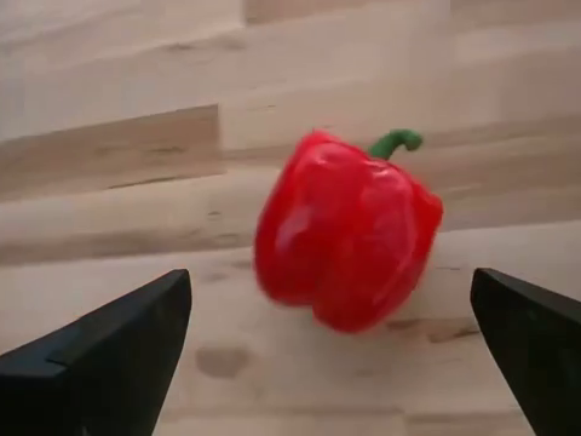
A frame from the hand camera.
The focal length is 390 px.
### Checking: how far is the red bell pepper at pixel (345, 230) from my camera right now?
It's about 16.1 centimeters away.

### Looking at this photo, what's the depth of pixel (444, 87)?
It's roughly 21.0 centimeters from the lens.

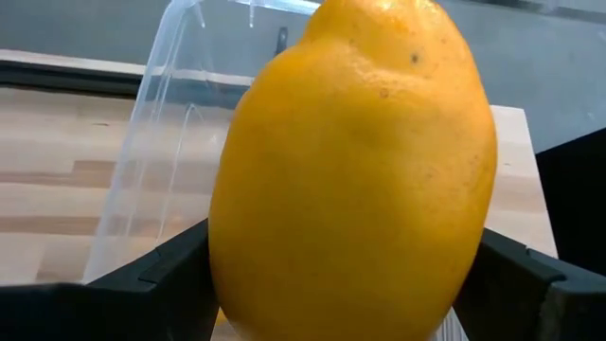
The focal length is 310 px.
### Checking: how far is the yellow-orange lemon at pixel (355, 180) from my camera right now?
It's about 6.4 centimeters away.

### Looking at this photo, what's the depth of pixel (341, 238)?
It's roughly 6.5 centimeters from the lens.

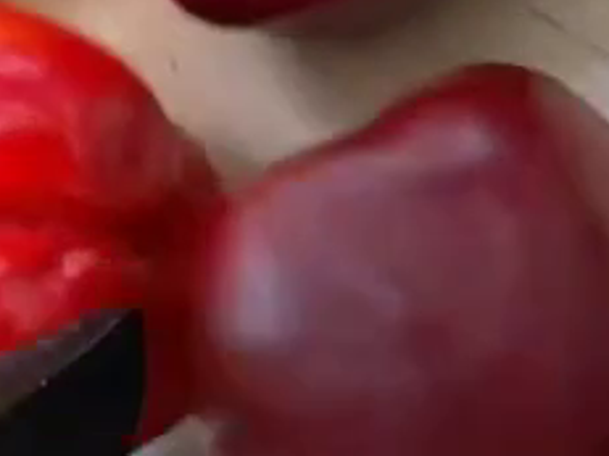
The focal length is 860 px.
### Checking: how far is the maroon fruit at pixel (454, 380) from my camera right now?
It's about 8.7 centimeters away.

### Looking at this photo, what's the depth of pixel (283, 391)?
It's roughly 9.4 centimeters from the lens.

